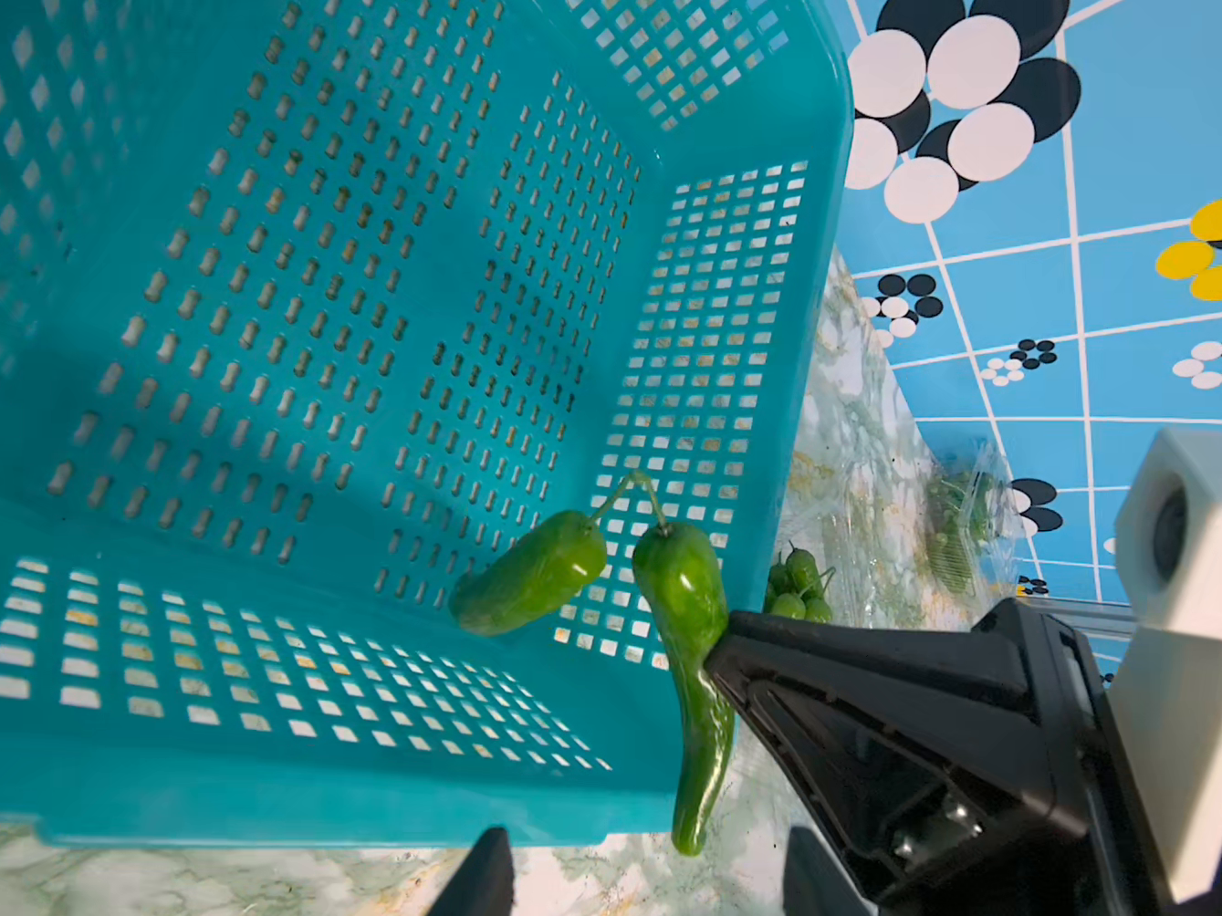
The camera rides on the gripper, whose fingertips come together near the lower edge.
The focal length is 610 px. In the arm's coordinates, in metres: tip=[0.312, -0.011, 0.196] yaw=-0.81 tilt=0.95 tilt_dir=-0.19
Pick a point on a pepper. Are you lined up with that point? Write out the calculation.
Pepper: at (676, 572)
Where the gripper would land if lowered straight down: (346, 727)
Gap right in the image ≈ 0.060 m
Gap up in the image ≈ 0.038 m
Image right, in the arm's axes = (cos(yaw), sin(yaw)) = (cos(-0.81), sin(-0.81)) = (0.689, -0.724)
Image up, in the arm's axes = (-sin(yaw), cos(yaw)) = (0.724, 0.689)
Move = gap right * image right + gap up * image up = 0.060 * (0.689, -0.724) + 0.038 * (0.724, 0.689) = (0.069, -0.017) m
New position = tip + move = (0.312, -0.011) + (0.069, -0.017) = (0.381, -0.028) m
Distance to move = sqrt(0.069^2 + (-0.017)^2) = 0.071 m
Lined up (within 0.02 m)? 0.071 >= 0.02, so no
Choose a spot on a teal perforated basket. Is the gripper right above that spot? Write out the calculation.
Teal perforated basket: at (214, 302)
Where the gripper would land if lowered straight down: (346, 727)
Gap right in the image ≈ -0.009 m
Gap up in the image ≈ 0.123 m
Image right, in the arm's axes = (cos(yaw), sin(yaw)) = (cos(-0.81), sin(-0.81)) = (0.689, -0.724)
Image up, in the arm's axes = (-sin(yaw), cos(yaw)) = (0.724, 0.689)
Move = gap right * image right + gap up * image up = -0.009 * (0.689, -0.724) + 0.123 * (0.724, 0.689) = (0.083, 0.091) m
New position = tip + move = (0.312, -0.011) + (0.083, 0.091) = (0.395, 0.080) m
Distance to move = sqrt(0.083^2 + 0.091^2) = 0.123 m
Lined up (within 0.02 m)? 0.123 >= 0.02, so no
